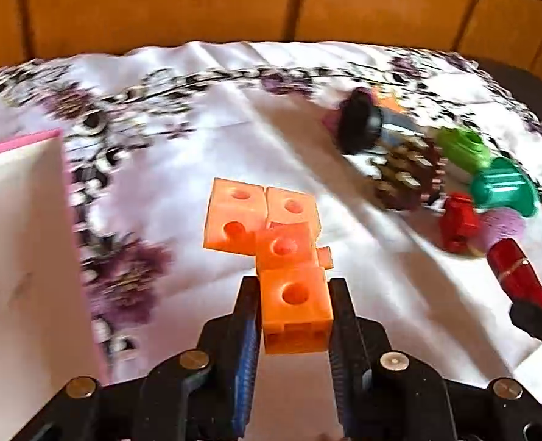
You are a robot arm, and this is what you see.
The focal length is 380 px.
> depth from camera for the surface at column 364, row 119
About 29.8 centimeters
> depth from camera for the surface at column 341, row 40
About 56.0 centimeters
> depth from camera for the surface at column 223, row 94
About 35.3 centimeters
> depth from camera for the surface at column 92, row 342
About 17.8 centimeters
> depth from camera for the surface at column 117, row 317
About 19.6 centimeters
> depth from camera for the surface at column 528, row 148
About 40.7 centimeters
